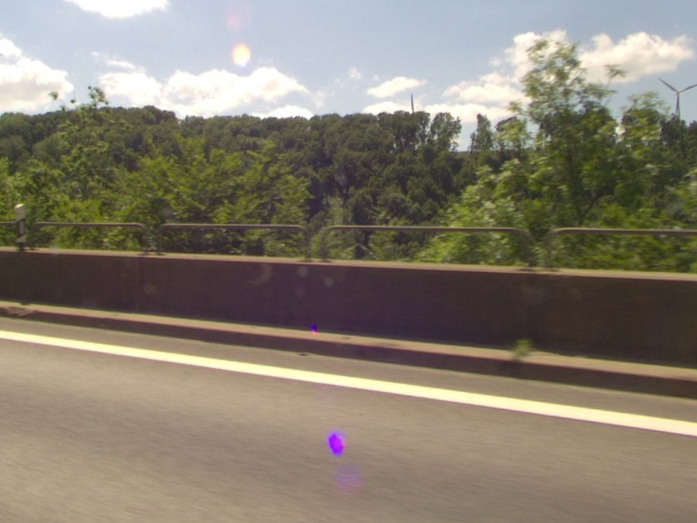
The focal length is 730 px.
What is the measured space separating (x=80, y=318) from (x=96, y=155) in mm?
21422

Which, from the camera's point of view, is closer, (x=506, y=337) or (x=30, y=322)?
(x=506, y=337)

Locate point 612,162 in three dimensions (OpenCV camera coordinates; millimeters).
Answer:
(6759, -2483, 19339)

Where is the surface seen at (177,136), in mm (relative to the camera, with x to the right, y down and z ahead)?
(-4366, -3042, 17923)

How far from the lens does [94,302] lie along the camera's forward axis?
9.75 m

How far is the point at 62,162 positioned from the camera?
94.5 feet

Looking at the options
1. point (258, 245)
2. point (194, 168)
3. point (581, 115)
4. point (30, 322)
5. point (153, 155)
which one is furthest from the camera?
point (581, 115)

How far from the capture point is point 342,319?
26.4ft

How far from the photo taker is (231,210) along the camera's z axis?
15822mm

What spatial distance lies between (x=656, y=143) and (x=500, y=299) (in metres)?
14.1

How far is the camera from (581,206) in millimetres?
19549

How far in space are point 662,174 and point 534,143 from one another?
3.14 metres

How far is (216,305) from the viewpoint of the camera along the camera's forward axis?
8832 millimetres

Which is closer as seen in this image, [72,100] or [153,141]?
[153,141]

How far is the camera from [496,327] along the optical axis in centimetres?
731

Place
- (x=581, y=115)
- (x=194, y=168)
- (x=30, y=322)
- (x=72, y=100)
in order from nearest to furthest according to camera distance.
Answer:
(x=30, y=322), (x=194, y=168), (x=581, y=115), (x=72, y=100)

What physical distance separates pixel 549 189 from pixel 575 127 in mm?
2172

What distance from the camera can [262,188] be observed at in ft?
58.6

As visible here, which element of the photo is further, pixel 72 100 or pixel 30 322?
pixel 72 100

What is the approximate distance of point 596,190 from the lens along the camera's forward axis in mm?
19061

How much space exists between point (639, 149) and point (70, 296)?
52.5ft

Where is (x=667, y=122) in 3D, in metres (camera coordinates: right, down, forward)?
(8.45, -3.59, 20.03)

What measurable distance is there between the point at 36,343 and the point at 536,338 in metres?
5.33
